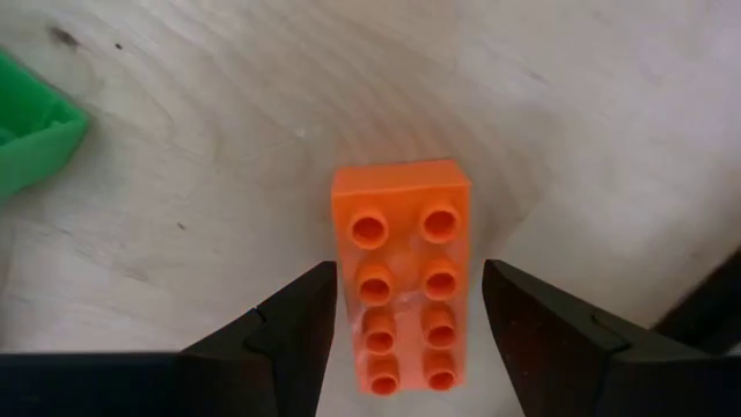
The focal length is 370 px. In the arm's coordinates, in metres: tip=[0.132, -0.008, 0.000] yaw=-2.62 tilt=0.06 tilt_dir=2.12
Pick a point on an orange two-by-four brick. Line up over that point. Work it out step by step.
Orange two-by-four brick: at (398, 289)
Spot straight below the gripper: (408, 274)
Gap right in the image ≈ -0.004 m
Gap up in the image ≈ 0.002 m
Image right, in the arm's axes = (cos(yaw), sin(yaw)) = (cos(-2.62), sin(-2.62)) = (-0.867, -0.498)
Image up, in the arm's axes = (-sin(yaw), cos(yaw)) = (0.498, -0.867)
Move = gap right · image right + gap up · image up = -0.004 · (-0.867, -0.498) + 0.002 · (0.498, -0.867) = (0.004, 0.000) m
New position = tip + move = (0.132, -0.008) + (0.004, 0.000) = (0.136, -0.008) m
Length of the move = √(0.004² + 0.000²) = 0.004 m
Already lined up (within 0.02 m)? 0.004 < 0.02, so yes
